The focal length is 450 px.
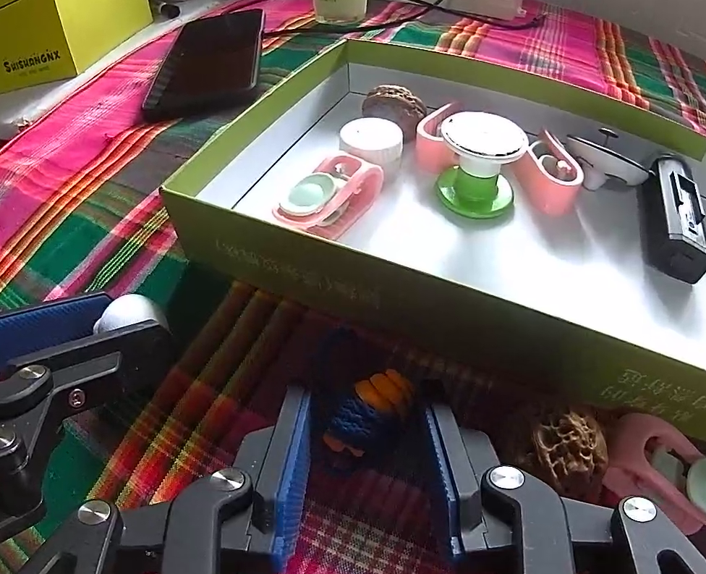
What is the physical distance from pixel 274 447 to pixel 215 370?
5.6 cm

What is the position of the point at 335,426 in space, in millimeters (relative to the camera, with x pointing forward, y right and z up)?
(113, -5, -37)

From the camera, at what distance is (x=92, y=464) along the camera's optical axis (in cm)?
11.7

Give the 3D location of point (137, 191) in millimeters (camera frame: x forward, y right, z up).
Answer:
(199, -107, 47)

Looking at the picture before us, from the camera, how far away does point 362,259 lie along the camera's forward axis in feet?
0.386

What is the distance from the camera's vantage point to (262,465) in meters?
0.085

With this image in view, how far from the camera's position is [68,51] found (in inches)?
11.88

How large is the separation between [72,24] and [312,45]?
231 millimetres

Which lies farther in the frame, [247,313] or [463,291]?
[247,313]

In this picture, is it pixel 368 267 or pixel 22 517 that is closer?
pixel 22 517

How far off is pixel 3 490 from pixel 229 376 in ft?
0.282

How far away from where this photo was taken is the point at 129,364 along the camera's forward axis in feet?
0.374

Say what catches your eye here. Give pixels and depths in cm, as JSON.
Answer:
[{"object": "pink clip", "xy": [683, 475], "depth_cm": 8.8}, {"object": "walnut", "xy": [571, 449], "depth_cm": 9.2}, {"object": "green box", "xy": [509, 319], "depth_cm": 10.9}]

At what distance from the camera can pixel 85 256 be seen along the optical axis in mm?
174

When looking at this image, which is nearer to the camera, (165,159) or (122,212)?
(122,212)

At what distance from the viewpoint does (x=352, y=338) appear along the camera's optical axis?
0.140 meters

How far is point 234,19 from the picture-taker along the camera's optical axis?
1.032 ft

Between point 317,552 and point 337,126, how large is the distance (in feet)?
0.628
